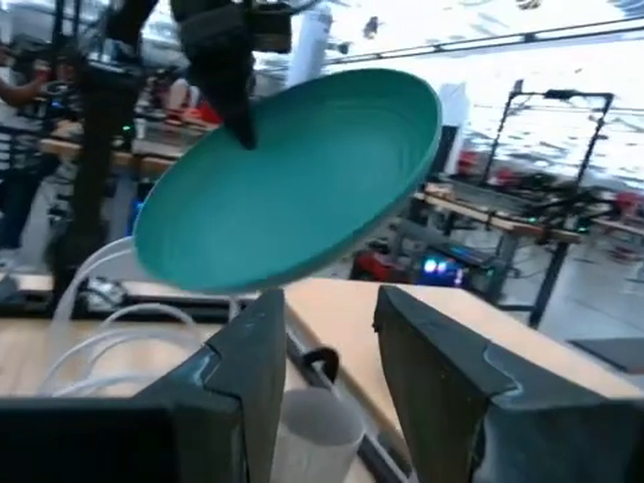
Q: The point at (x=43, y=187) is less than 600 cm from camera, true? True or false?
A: true
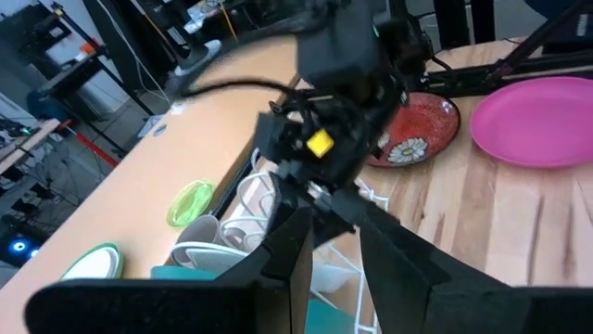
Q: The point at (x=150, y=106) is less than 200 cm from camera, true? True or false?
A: false
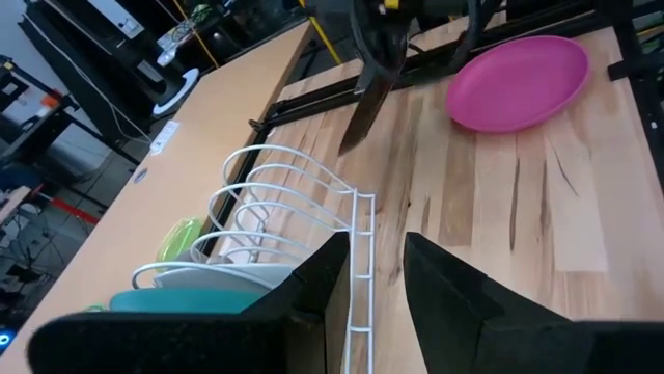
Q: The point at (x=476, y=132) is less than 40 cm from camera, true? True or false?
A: false
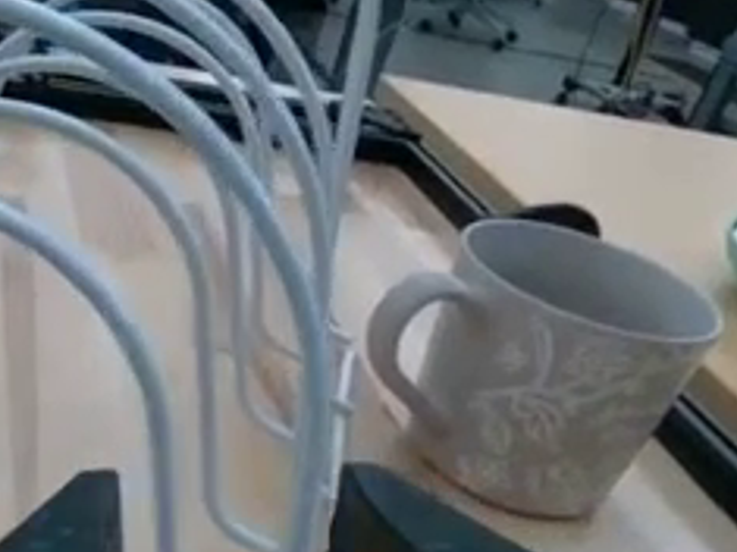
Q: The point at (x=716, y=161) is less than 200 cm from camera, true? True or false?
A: true
